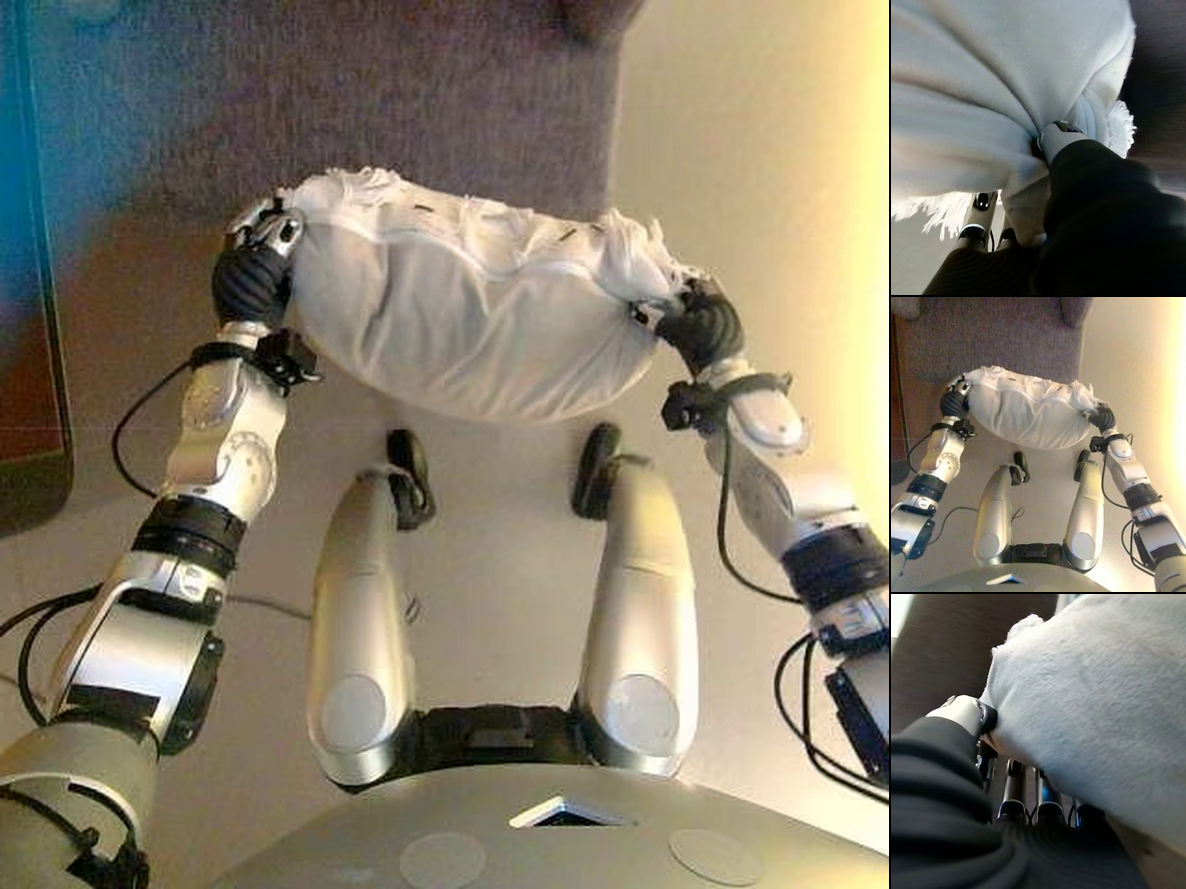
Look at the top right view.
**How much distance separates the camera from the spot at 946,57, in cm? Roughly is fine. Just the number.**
7

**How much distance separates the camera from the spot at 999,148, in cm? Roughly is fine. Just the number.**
8

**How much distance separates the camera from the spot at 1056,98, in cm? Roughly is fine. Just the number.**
9

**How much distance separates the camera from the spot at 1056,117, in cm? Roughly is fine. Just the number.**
9

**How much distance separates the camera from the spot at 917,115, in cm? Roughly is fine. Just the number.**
7

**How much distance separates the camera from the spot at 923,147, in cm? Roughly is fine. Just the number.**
7

